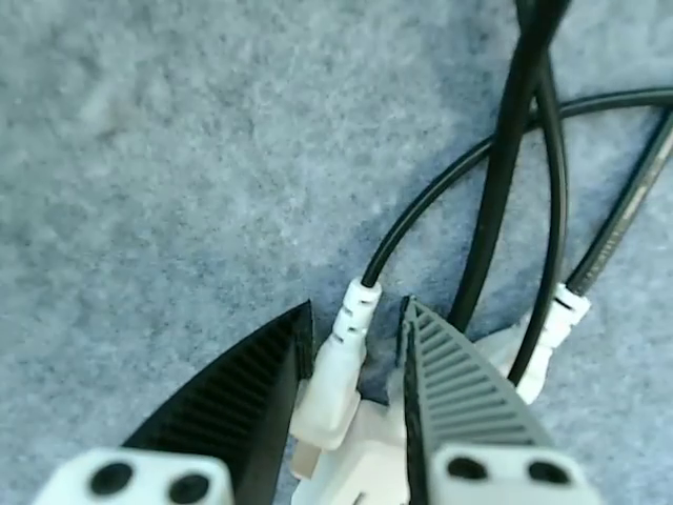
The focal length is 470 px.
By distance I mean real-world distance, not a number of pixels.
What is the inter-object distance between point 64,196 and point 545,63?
105 mm

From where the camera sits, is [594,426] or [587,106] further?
[594,426]

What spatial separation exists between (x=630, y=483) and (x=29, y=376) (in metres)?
0.181

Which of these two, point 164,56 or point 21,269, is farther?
point 21,269

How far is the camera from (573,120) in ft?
0.325

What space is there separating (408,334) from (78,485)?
0.221 feet

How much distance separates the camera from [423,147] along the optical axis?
0.334 ft

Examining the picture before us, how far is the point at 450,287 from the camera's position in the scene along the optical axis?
117mm

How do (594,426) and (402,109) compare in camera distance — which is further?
(594,426)

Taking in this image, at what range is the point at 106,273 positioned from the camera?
0.381 feet

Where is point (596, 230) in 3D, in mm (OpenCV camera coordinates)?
(60, -5, 110)

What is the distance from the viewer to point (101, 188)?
0.107 meters

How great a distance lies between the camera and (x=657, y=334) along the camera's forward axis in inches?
4.83

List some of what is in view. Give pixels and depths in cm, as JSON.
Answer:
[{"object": "small white plug", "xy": [334, 368], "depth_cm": 11.0}]

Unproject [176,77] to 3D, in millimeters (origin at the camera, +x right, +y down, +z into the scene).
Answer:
(-33, -35, 96)

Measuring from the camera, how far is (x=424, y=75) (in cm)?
9.6

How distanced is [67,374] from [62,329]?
0.015 meters

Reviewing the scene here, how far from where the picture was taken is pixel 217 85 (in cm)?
9.7
